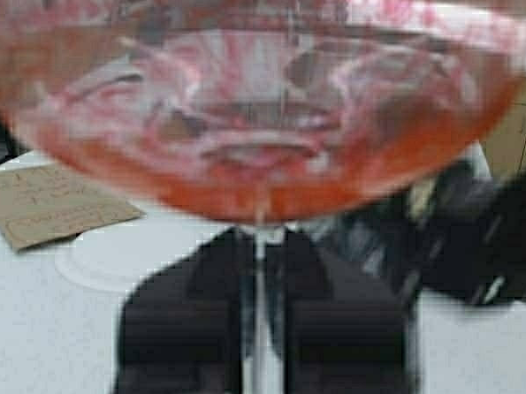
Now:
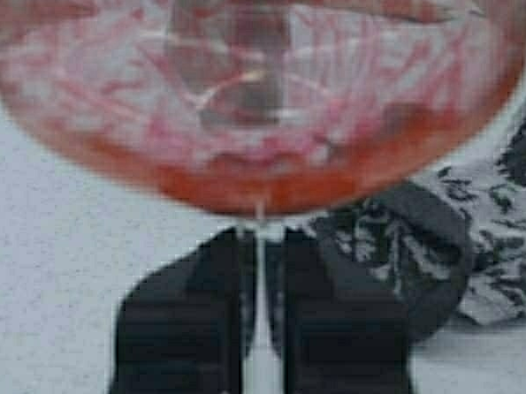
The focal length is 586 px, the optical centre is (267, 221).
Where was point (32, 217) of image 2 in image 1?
out of view
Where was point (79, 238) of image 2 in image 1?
out of view
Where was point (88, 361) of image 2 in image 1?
out of view
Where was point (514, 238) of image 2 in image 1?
out of view
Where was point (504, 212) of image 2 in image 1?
out of view
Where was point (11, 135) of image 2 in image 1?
[95, 366]
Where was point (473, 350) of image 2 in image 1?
out of view
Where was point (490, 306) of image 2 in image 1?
out of view
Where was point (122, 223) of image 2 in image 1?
out of view
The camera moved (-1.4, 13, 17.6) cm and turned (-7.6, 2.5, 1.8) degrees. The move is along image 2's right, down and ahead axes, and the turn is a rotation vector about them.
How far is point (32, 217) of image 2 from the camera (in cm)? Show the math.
In image 1: out of view, so can't triangulate
Estimated depth ~ 30.8 cm
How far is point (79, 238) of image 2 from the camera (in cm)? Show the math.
In image 1: out of view, so can't triangulate
Estimated depth ~ 29.2 cm
